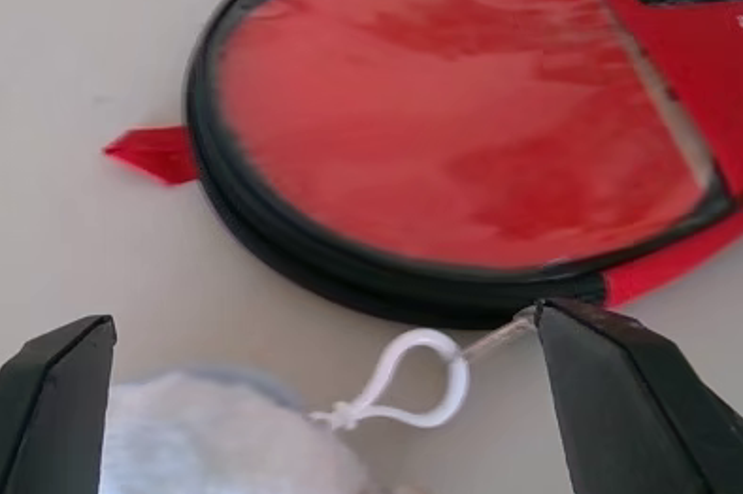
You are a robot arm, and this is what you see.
Question: Determine the physical width of the small red tag near (155, 151). (Unit: cm) Format: JSON
Answer: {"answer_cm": 2.6}

Question: distance camera the small red tag near (155, 151)
(Unit: cm) Format: JSON
Answer: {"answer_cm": 25.3}

